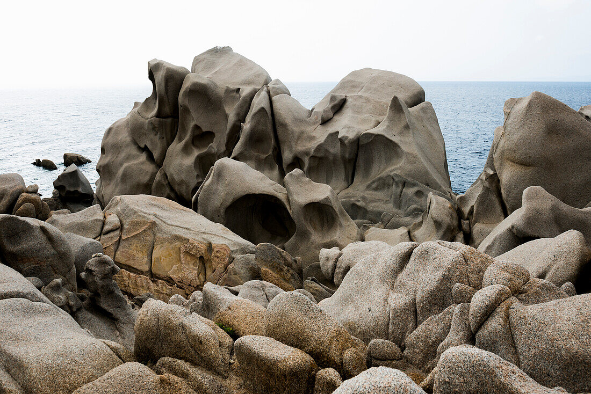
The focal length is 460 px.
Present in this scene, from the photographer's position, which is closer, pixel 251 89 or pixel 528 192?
pixel 528 192

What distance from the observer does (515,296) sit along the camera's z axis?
3.72 metres

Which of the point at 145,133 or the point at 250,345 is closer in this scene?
the point at 250,345

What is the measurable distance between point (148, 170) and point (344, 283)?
43.9 feet

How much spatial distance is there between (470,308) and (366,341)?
1.20m

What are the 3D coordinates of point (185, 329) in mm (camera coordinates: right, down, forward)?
(-944, 1143, 3924)

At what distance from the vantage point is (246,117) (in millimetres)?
15852

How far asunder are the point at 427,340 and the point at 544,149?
20.6 ft

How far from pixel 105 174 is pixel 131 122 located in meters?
2.37

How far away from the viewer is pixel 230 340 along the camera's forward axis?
427cm

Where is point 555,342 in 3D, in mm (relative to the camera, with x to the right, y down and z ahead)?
(1764, 990, 3100)

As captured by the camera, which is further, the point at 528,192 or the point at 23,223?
the point at 528,192

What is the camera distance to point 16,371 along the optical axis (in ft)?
11.6

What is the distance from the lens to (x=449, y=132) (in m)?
40.7

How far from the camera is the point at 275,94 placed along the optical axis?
51.4ft

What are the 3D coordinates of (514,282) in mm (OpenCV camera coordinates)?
(1809, 706, 3762)

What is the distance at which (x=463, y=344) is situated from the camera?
11.5 ft

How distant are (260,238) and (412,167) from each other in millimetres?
4703

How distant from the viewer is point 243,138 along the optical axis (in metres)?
15.0

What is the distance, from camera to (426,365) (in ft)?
12.4

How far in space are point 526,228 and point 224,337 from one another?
17.3ft

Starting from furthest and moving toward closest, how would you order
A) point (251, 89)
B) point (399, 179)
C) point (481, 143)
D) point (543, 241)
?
point (481, 143) → point (251, 89) → point (399, 179) → point (543, 241)

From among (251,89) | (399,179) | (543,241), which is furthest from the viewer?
(251,89)
